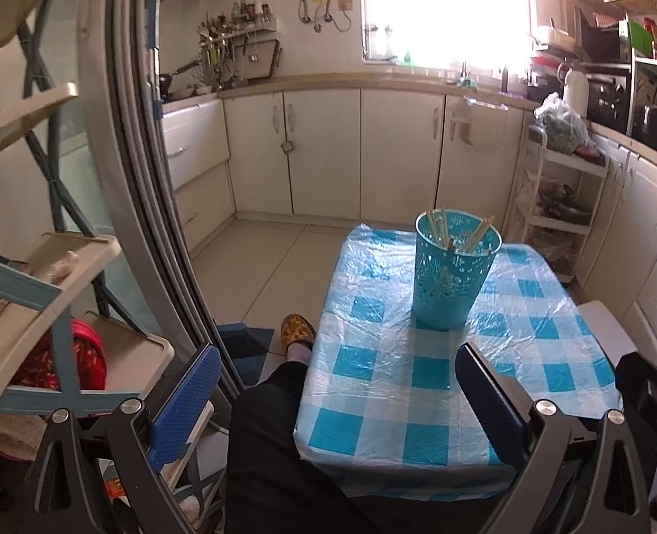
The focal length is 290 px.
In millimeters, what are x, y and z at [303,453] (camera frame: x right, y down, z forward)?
(-30, 218, 290)

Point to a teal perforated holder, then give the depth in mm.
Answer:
(451, 273), 367 mm

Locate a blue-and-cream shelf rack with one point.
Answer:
[30, 287]

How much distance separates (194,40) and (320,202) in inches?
57.88

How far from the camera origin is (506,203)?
1.189 m

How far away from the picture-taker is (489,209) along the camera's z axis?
1.236m

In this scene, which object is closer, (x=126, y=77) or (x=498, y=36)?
(x=126, y=77)

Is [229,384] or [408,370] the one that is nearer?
[408,370]

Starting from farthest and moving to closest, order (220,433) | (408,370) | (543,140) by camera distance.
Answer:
(543,140)
(220,433)
(408,370)

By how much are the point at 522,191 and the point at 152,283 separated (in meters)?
1.332

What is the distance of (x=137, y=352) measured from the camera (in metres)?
0.318

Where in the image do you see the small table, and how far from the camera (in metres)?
(385, 410), 0.334 metres

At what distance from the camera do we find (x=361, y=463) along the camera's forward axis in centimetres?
27.8

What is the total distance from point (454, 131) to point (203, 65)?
5.282 feet

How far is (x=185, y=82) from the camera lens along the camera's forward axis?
1485mm

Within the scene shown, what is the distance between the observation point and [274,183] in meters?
1.477

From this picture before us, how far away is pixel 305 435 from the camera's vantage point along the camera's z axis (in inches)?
12.03

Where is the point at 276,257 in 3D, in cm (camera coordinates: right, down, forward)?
(-24.9, -4.7, 138.0)

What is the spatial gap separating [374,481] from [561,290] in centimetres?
52.3

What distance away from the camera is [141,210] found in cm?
33.4
